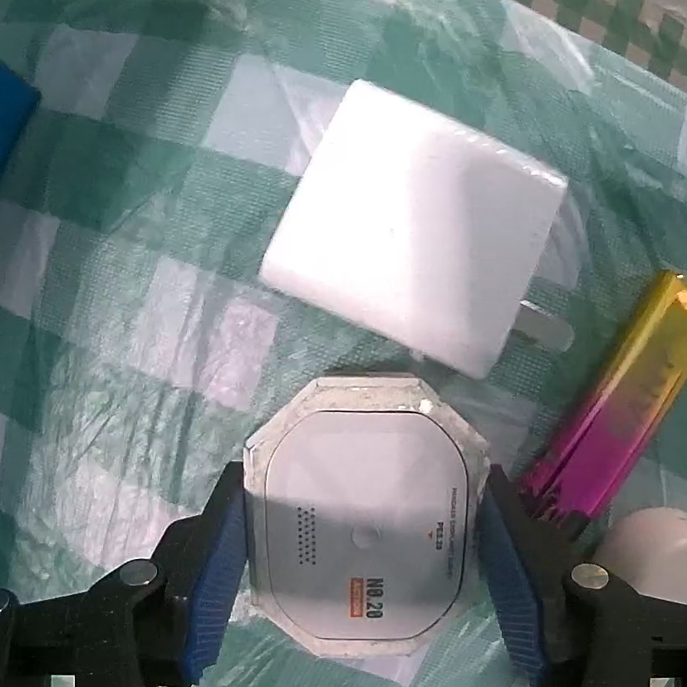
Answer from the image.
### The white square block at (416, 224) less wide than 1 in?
no

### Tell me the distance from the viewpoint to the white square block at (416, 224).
0.095 m

